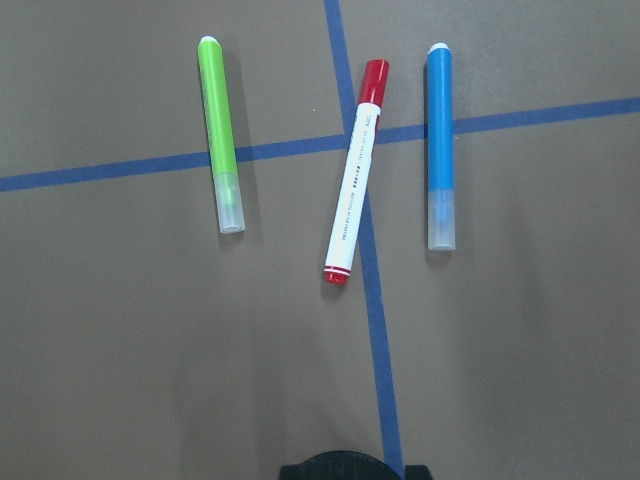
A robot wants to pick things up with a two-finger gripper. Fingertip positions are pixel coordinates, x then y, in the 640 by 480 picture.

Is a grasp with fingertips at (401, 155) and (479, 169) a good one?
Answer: Yes

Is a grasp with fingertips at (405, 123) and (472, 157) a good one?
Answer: Yes

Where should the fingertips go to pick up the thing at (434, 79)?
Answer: [[410, 145], [468, 146]]

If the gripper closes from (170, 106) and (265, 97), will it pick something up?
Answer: Yes

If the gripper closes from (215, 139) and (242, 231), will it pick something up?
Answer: No

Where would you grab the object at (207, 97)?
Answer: [[193, 140], [250, 129]]

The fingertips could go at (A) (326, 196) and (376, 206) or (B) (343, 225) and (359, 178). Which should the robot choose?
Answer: A

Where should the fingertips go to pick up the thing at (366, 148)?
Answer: [[328, 166], [386, 176]]

